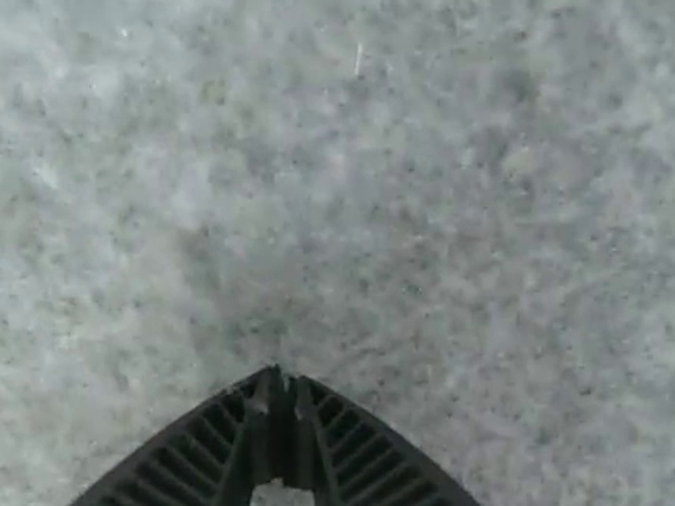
Measured from the camera, the point at 544,221 is 13.7 cm away.
The distance from the camera to the point at 185,195 comes out to 13.5 cm.
Measured from the camera, the point at 328,278 is 13.7 cm away.
Looking through the camera, the point at 205,455 is about 10.4 cm away.
The point at 639,149 appears at a camera distance of 13.6 cm.
The camera is separated from the point at 303,179 by 13.6 cm.
The point at 639,149 and the point at 328,278 are 6.4 cm apart.
The point at 331,481 is at a depth of 10.0 cm.
